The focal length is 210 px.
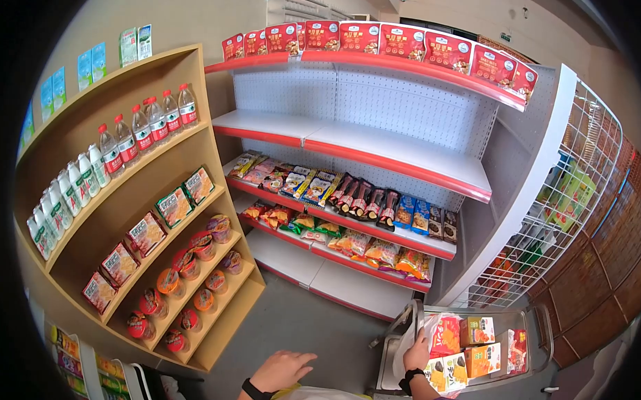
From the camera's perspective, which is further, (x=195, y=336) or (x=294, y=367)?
(x=195, y=336)

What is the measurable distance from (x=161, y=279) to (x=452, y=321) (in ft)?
4.41

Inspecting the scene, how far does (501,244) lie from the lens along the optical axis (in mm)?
537

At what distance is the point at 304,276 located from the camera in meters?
1.51

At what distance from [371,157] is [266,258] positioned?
1.25m

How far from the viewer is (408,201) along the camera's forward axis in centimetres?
97.1

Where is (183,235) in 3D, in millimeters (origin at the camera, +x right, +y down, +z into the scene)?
(-908, 223, 1175)

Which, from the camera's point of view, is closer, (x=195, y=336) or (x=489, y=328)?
(x=489, y=328)

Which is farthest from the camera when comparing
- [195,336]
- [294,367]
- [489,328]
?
[195,336]

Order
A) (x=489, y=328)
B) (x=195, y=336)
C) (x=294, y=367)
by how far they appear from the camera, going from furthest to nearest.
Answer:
(x=195, y=336), (x=489, y=328), (x=294, y=367)

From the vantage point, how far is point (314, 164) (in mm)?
1239

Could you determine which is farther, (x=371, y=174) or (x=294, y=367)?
(x=371, y=174)

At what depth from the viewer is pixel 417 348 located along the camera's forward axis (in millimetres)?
481

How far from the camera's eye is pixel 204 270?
962mm

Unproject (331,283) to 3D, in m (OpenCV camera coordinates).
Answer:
(0.071, 0.587, 1.415)

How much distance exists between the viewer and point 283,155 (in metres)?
1.34

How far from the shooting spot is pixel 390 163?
661 mm

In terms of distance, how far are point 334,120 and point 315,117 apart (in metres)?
0.11

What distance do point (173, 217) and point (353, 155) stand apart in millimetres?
754

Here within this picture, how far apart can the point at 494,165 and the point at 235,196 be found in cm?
184.5

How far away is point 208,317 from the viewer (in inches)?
41.10

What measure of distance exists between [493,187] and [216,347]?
78.83 inches

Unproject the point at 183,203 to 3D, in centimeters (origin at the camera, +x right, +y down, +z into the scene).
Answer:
(-56.7, 1.0, 74.5)
